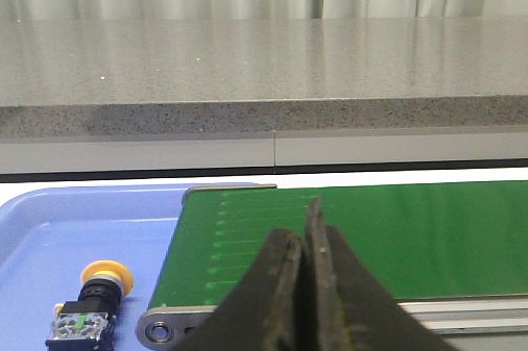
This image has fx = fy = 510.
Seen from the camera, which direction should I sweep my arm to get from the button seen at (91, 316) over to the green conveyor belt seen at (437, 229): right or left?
right

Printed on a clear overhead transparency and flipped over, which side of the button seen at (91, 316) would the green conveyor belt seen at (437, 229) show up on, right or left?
left

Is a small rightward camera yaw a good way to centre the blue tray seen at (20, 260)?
no

